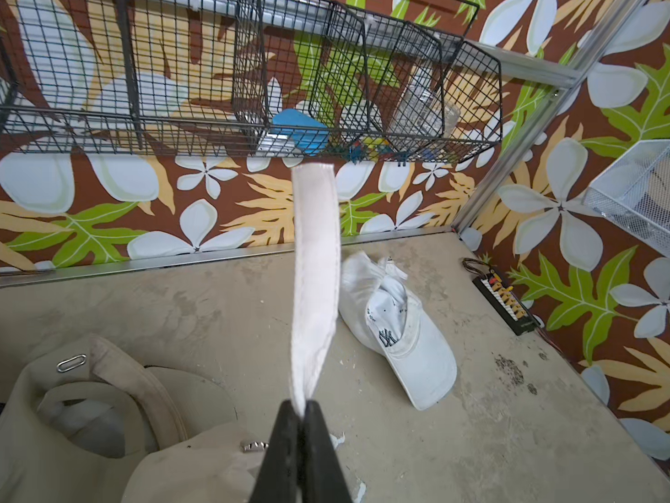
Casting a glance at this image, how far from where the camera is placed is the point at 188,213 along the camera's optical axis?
1.669ft

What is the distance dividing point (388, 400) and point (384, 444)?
0.06 m

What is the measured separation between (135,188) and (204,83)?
18.4 centimetres

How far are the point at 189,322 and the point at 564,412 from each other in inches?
26.33

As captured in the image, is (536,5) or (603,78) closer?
(536,5)

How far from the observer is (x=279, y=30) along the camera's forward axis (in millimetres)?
373

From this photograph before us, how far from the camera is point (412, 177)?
0.71 m

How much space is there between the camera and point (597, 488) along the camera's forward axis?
52.6cm

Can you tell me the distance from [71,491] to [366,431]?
1.140ft

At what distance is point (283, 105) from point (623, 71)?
0.65 m

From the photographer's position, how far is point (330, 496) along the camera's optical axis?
0.06 m

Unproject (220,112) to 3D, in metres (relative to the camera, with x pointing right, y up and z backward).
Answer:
(-0.162, 0.183, -0.414)

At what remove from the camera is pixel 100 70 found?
1.038 ft

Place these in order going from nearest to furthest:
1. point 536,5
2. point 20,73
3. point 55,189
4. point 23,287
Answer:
point 20,73 → point 55,189 → point 23,287 → point 536,5

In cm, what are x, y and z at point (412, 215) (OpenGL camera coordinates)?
(19.7, 8.8, -83.0)

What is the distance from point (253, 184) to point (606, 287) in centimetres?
72.7

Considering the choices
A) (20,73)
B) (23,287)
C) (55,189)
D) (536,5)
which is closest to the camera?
(20,73)

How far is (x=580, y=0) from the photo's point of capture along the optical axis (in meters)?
0.57

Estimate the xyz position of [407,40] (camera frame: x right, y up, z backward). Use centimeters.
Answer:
(9.7, 27.0, -43.0)

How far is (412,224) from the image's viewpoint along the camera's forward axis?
859 mm

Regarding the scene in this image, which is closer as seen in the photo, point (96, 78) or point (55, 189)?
point (96, 78)

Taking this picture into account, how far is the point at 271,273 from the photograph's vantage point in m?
0.58

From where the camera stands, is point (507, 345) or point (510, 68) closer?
point (510, 68)
